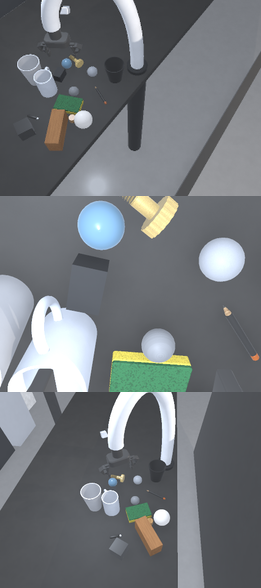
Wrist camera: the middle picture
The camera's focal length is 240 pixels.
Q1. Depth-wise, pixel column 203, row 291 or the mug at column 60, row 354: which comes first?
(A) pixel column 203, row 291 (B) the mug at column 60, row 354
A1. B

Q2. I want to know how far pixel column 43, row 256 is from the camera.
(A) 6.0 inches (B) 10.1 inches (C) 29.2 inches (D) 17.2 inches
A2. B

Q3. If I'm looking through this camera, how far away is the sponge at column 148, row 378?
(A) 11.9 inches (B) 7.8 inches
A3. A

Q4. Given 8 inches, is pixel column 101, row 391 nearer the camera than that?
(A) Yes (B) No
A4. B

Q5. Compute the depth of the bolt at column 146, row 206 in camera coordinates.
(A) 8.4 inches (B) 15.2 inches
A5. A

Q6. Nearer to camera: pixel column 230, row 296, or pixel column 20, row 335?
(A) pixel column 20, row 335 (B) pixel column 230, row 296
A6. A

